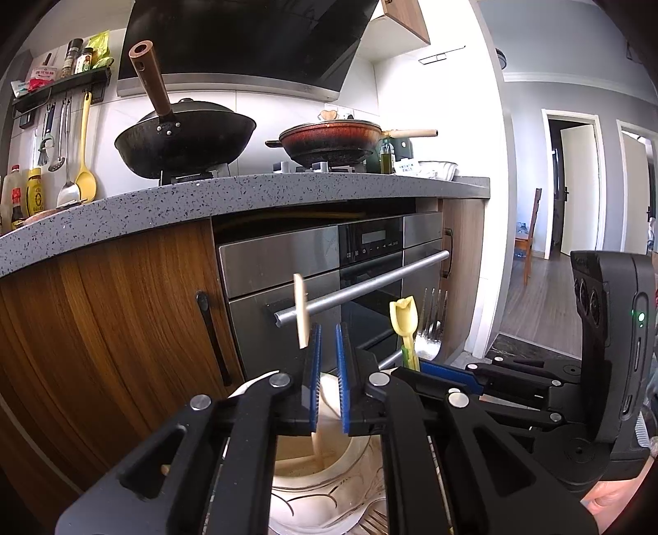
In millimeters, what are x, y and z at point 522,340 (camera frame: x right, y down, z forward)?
(1144, 410, 1095)

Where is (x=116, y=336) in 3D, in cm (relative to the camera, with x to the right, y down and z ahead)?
(-26.3, 8.5, 23.0)

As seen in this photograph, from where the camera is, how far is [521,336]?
1128mm

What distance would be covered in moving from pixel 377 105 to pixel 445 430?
4.819ft

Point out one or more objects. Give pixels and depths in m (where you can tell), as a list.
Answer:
- wooden stick (301,311): 0.135 m
- cream vase (324,465)

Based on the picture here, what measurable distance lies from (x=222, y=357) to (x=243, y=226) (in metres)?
0.19

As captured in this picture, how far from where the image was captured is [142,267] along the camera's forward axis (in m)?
0.24

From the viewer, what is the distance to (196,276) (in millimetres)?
291

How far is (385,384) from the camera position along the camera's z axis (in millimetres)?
74

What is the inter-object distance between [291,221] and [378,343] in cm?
35.9

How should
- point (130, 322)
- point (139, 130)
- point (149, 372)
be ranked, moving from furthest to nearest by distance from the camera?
1. point (139, 130)
2. point (149, 372)
3. point (130, 322)

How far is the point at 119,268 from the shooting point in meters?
0.22

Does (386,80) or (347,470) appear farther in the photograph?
(386,80)

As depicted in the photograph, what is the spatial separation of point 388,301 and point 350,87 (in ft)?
3.58

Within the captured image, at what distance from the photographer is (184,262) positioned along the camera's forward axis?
0.910 feet

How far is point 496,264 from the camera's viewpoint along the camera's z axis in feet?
3.01

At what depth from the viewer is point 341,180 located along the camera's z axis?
0.37 m

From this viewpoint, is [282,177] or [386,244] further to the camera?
[386,244]
